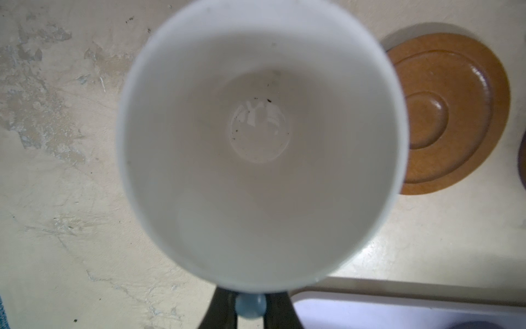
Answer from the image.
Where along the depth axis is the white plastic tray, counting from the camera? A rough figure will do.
~194 millimetres
